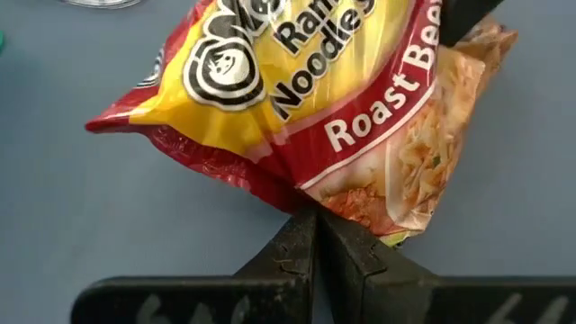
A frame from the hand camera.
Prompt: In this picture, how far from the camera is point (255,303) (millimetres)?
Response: 36 millimetres

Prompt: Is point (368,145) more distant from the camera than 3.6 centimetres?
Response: yep

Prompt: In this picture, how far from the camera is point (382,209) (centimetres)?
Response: 8.5 centimetres

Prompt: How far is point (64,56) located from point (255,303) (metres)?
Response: 0.162 metres

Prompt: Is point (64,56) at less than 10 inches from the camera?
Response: yep

